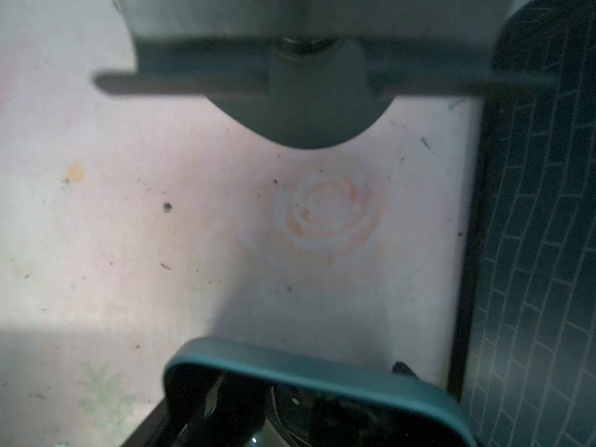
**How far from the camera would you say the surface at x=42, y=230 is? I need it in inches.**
3.4

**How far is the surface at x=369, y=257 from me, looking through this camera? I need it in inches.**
3.7

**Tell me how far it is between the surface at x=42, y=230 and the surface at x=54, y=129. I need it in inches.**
1.3

